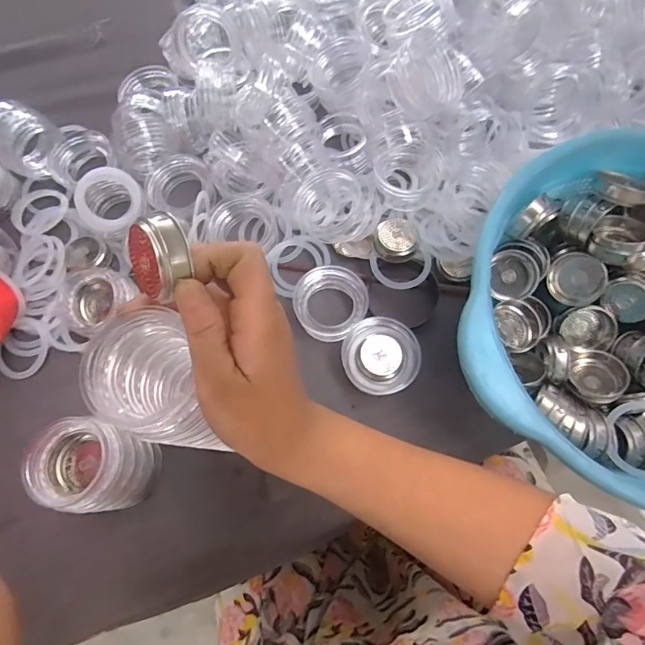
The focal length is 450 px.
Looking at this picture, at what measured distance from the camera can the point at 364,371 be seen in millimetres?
401

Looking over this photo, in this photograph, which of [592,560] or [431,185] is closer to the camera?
[592,560]

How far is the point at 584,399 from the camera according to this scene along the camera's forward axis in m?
0.367

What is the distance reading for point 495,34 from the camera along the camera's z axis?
1.397ft

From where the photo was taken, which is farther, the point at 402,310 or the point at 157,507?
the point at 402,310

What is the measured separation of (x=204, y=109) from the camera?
17.87 inches

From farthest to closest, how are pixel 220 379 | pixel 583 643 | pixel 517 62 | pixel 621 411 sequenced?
pixel 517 62
pixel 621 411
pixel 583 643
pixel 220 379

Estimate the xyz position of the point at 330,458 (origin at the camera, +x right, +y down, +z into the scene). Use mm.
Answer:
(4, 69, 224)

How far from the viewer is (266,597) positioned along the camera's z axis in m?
0.461

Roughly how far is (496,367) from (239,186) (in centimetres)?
31.2

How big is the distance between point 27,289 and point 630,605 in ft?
1.758

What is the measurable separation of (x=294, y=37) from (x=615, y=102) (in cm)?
33.7

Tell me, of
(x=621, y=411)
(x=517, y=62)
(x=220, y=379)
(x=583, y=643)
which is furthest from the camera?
(x=517, y=62)

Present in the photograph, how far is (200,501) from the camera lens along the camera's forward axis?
15.95 inches

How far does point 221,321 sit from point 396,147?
32.1cm

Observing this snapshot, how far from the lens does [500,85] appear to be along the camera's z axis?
44.1 centimetres

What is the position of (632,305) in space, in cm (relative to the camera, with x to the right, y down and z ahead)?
(26.2, -1.5, 37.7)

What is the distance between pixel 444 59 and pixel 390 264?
19.2cm

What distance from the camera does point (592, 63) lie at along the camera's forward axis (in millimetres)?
437

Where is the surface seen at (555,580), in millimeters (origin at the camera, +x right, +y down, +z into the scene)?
(115, 128, 221)

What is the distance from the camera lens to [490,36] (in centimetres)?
43.0

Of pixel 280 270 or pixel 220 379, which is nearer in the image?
pixel 220 379

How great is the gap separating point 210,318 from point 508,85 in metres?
0.398
